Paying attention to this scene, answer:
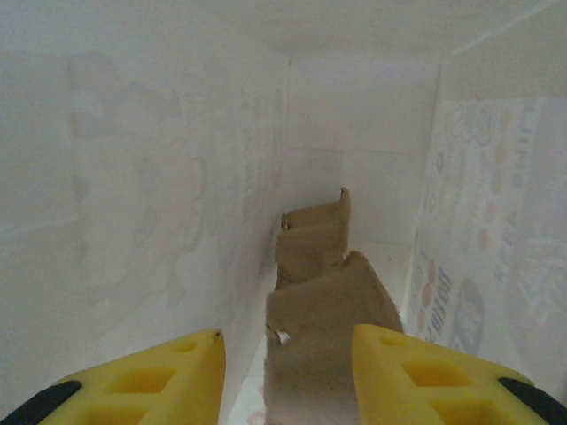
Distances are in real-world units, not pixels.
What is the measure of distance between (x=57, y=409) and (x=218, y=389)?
0.128ft

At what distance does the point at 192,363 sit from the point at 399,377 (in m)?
0.041

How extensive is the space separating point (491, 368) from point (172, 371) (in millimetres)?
63

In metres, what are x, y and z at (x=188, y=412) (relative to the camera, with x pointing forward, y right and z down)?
(0.064, -0.018, 0.037)

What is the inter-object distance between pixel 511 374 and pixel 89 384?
79mm

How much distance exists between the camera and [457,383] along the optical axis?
6.7cm

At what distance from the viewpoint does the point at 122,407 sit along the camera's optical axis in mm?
58

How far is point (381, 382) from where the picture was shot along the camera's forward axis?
6.9 cm

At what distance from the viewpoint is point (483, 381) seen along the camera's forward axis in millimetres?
62

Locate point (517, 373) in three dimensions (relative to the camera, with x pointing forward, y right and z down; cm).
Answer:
(6.6, 4.5, 3.1)

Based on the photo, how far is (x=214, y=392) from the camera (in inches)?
3.31

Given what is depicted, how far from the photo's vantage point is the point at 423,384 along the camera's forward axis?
7.2 cm

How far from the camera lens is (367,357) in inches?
3.11

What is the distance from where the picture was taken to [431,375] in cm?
7.2
